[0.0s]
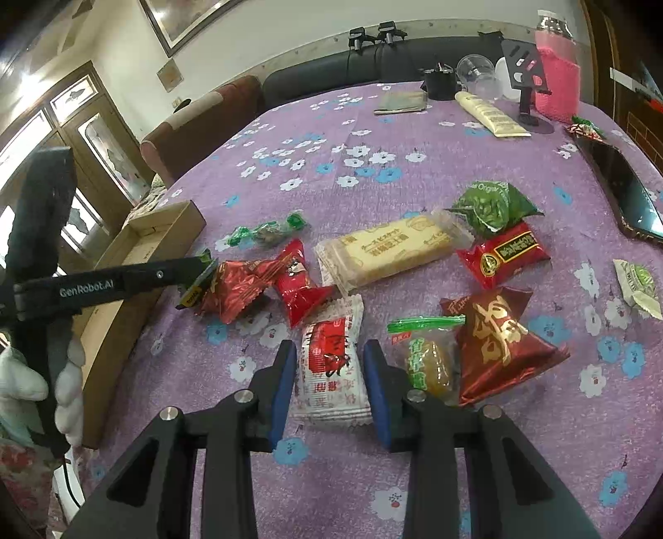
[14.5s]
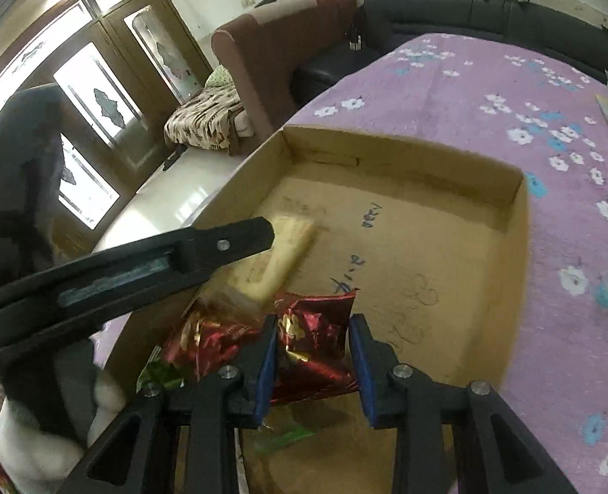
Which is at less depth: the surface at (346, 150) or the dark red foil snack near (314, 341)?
The dark red foil snack near (314, 341)

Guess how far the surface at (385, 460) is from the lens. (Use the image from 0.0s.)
Roughly 0.093 metres

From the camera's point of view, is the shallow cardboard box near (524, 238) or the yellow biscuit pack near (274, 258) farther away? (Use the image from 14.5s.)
The yellow biscuit pack

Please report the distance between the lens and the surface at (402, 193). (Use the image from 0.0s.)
Roughly 0.197 metres

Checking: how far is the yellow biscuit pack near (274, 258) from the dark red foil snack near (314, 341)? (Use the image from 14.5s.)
Roughly 0.075 metres

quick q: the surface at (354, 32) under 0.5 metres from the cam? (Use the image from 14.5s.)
No

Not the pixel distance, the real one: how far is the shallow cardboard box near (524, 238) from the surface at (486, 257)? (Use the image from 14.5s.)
Roughly 0.035 metres

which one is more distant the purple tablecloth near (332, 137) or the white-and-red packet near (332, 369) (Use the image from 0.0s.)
The purple tablecloth

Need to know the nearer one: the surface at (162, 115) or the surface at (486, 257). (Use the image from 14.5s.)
The surface at (486, 257)

